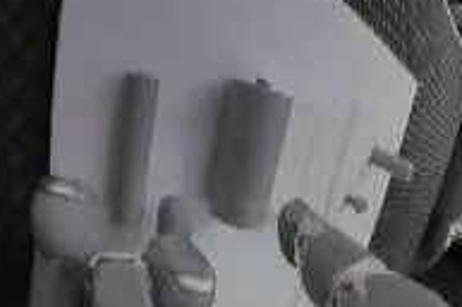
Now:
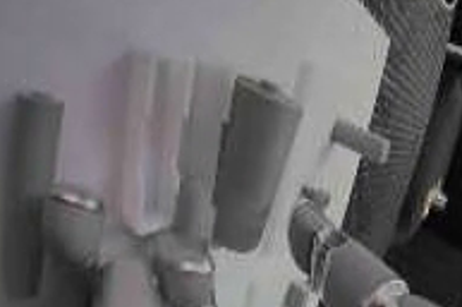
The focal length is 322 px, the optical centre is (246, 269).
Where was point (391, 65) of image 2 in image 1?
[418, 100]
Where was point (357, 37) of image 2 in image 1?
[391, 81]
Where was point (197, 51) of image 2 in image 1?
[291, 89]
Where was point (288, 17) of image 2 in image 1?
[345, 68]
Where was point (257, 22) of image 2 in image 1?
[326, 72]
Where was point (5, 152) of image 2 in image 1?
[185, 131]
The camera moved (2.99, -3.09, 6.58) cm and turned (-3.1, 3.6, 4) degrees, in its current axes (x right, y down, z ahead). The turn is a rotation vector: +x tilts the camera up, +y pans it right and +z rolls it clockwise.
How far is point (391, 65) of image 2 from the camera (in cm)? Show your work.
Match in image 1: (418, 100)
Lens distortion: too large to triangulate
Depth ~ 30.5 cm
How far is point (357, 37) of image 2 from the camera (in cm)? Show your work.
Match in image 1: (391, 81)
Lens distortion: too large to triangulate
Depth ~ 22.2 cm
